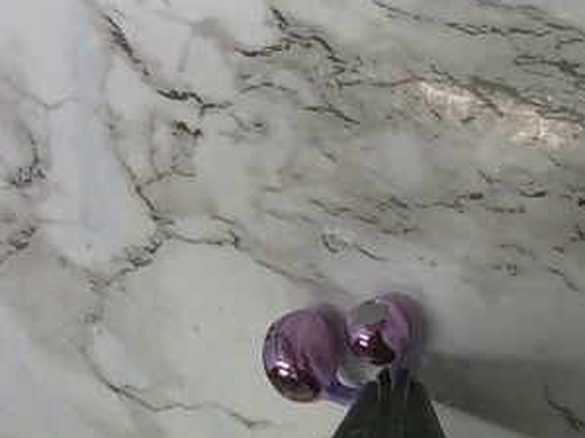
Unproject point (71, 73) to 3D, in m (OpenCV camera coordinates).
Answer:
(-0.045, -0.030, 0.173)

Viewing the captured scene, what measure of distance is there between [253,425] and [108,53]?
8.9 cm

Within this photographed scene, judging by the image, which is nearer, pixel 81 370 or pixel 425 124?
pixel 425 124

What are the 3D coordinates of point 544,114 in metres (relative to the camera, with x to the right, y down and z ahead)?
(0.039, -0.016, 0.117)

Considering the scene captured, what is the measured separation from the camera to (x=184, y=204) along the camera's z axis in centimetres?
16.9

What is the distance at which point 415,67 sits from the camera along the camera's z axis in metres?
0.127

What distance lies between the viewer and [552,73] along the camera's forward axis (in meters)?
0.114

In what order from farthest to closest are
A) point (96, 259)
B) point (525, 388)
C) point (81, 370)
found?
1. point (81, 370)
2. point (96, 259)
3. point (525, 388)

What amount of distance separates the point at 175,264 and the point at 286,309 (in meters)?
0.030

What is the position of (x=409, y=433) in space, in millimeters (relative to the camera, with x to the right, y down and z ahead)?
(17, 31, 108)

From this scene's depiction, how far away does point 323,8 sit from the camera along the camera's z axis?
0.133 metres

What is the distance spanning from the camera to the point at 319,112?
0.141 m

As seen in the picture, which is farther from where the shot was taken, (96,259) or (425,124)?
(96,259)

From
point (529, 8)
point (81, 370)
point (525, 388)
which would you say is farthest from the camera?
point (81, 370)

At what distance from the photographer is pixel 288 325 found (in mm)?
154

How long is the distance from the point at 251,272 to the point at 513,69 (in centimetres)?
7.4

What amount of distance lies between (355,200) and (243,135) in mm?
26

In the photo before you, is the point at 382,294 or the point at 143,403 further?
the point at 143,403

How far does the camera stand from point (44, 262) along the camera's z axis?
0.206 m

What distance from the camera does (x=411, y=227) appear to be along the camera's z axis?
13.9 cm

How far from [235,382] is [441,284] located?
6.6cm

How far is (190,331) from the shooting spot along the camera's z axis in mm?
185

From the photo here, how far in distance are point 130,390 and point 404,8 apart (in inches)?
5.11
